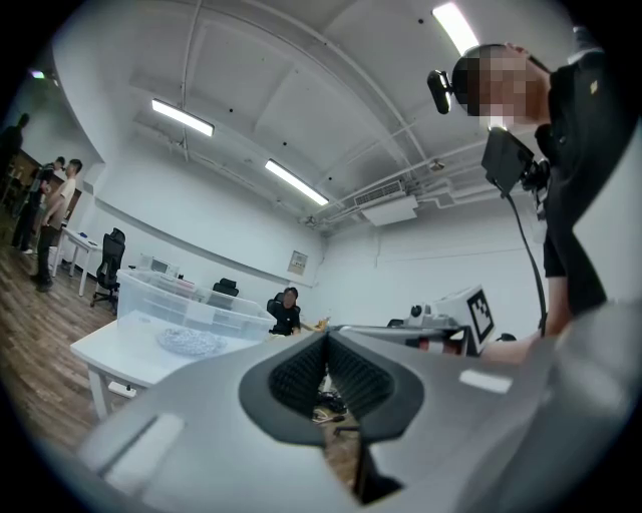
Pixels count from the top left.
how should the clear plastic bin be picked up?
it's wide, so lift it by opposite sides with two hands or two grippers and keep it level.
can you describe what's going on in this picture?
it's a fisheye view from a gripper in a white-walled room with a wood-look floor and long ceiling lights. a person in a dark top stands close by on the right, while someone else is in the background near the middle and a few more people stand off to the left. there's also a white table with a clear plastic bin, plus some black office chairs.
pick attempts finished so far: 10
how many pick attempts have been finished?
10 pick attempts
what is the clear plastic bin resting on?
it's on the white table.
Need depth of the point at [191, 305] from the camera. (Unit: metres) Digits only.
0.39
